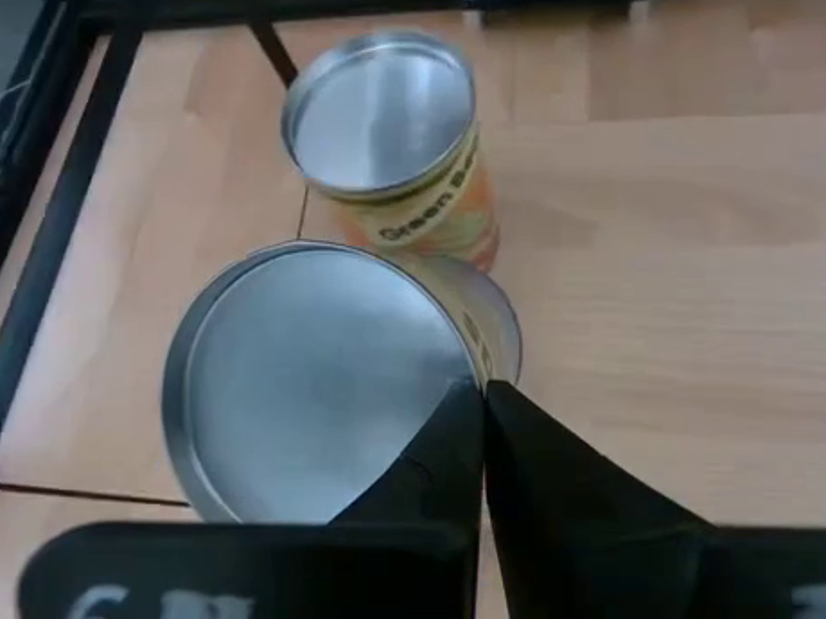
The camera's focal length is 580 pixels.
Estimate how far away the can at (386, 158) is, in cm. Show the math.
Actual size ≈ 5.9 cm
Opposite edges: (301, 173), (478, 143)
Size in pixels = sqrt((478 - 301)^2 + (173 - 143)^2) = 180 px
Distance = focal length * actual size / size in pixels = 580 * 5.9 / 180 = 19.0 cm
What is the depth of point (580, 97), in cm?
35.3
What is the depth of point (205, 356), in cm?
12.0
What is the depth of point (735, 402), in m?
0.232
